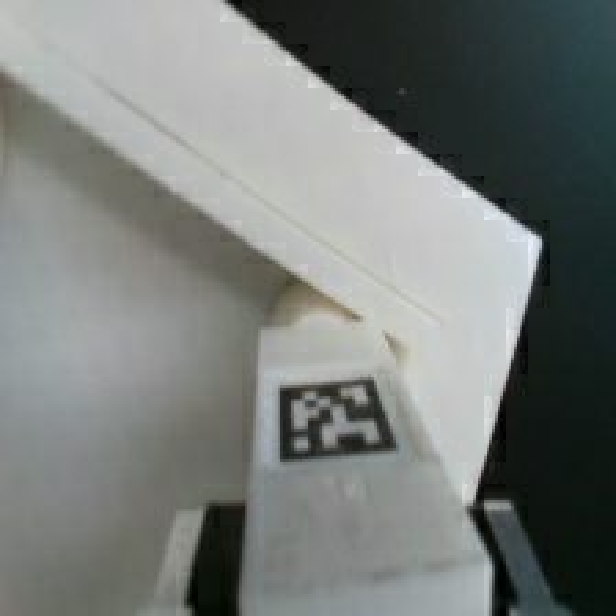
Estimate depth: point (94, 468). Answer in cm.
The depth is 14.6 cm.
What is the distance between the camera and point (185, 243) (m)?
The camera is 0.137 m from point (185, 243).
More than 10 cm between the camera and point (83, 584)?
Yep
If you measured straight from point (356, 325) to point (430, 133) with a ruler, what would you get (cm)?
Approximately 4.8 cm.
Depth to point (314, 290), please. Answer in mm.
Point (314, 290) sits about 107 mm away.
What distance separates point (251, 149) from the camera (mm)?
Approximately 109 mm.
